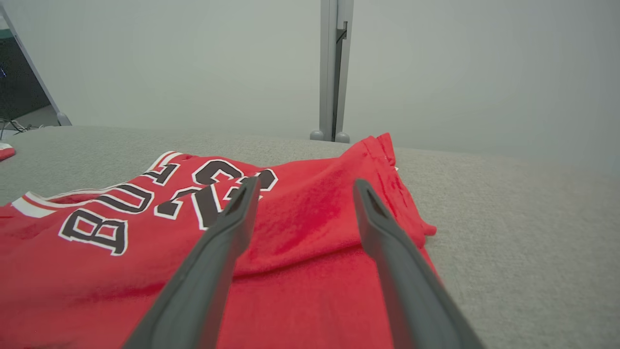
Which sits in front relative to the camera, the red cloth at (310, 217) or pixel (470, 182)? The red cloth at (310, 217)
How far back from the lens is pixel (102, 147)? 356 mm
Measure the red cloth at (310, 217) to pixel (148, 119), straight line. 811 mm
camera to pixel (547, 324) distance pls 142 mm
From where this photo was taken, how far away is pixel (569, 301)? 153 mm
